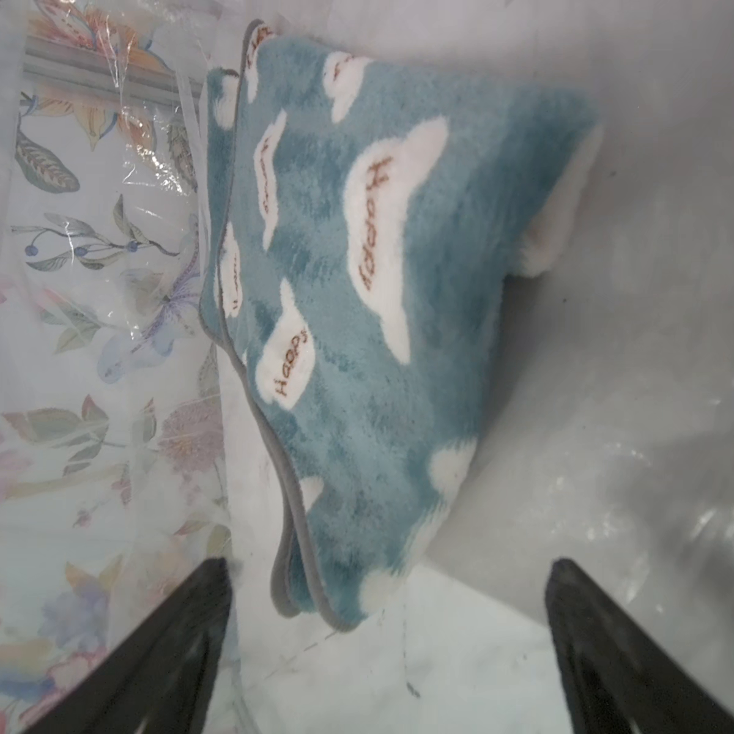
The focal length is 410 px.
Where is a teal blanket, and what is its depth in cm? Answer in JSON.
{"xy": [396, 181], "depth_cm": 12.5}
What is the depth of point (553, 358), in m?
0.119
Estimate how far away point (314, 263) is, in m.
0.191
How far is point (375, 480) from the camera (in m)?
0.155
